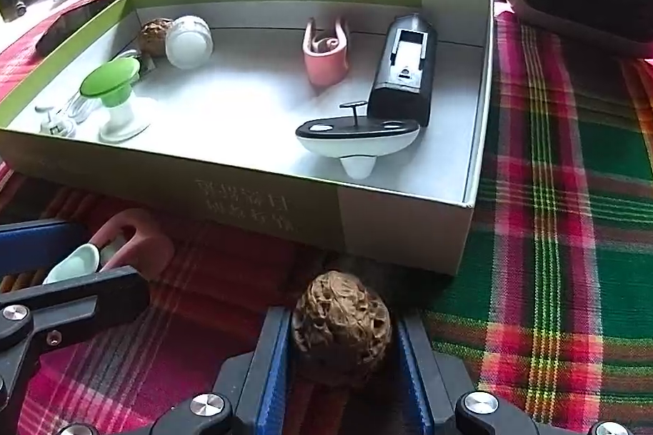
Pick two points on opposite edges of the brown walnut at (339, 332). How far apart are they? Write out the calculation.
Real size ≈ 2.9 cm
Edges: (317, 383), (362, 282)
Size in the image = sqrt((362 - 317)^2 + (383 - 282)^2) = 111 px
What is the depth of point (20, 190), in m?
0.191
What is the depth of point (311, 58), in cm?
20.0
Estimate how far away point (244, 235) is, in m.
0.157
